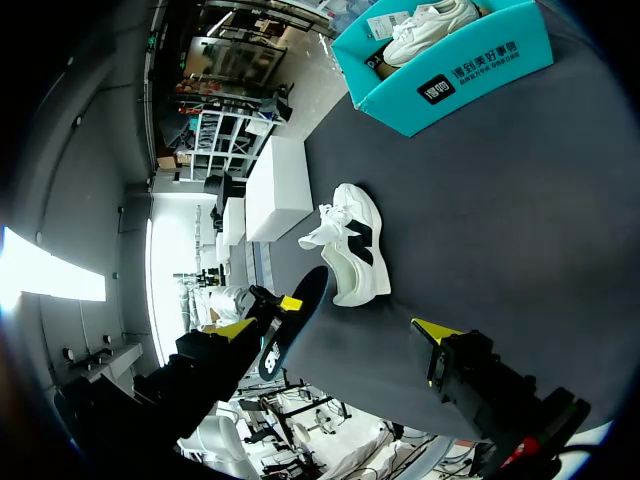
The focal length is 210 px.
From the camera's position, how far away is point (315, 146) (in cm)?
68.6

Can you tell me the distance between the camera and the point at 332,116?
0.606 metres

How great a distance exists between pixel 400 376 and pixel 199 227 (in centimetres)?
424.3

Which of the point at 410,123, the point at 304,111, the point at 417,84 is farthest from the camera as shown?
the point at 304,111

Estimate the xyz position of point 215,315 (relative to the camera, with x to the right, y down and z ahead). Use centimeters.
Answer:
(-249.0, 144.6, 370.2)

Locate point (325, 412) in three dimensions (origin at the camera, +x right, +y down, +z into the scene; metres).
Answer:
(-0.124, 2.177, 2.115)

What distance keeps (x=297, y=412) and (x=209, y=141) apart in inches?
167.18

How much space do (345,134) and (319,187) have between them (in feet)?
0.636

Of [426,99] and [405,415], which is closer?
[426,99]

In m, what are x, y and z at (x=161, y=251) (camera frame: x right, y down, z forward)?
(-3.689, 0.114, 3.343)

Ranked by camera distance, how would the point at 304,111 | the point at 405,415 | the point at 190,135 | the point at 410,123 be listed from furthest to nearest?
the point at 190,135 → the point at 304,111 → the point at 405,415 → the point at 410,123

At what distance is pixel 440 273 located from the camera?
1.142 feet

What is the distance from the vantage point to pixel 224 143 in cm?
362.4

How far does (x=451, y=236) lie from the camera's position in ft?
1.083

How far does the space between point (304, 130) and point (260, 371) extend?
2720 millimetres

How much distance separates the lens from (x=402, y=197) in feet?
1.363

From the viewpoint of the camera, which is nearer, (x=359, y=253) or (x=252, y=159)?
(x=359, y=253)

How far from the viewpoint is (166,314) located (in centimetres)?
310.7

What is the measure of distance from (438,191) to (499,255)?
0.162m

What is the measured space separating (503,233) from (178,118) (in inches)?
151.84

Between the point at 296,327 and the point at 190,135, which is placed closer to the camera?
the point at 296,327

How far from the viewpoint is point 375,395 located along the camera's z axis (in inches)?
18.28

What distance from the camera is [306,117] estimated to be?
2381 mm
